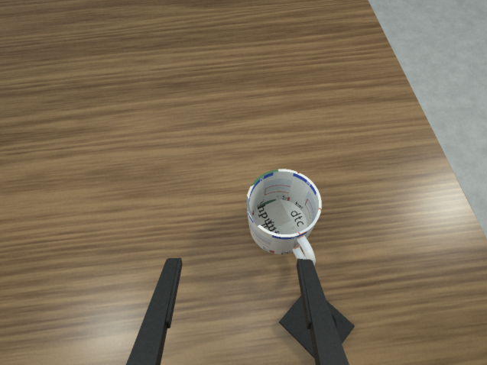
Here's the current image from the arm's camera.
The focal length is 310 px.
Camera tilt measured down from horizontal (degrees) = 62
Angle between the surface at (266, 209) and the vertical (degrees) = 90
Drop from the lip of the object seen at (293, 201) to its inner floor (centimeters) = 7.4
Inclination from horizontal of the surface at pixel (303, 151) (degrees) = 0
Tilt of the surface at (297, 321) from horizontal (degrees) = 0
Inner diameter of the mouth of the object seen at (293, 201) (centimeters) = 7.8
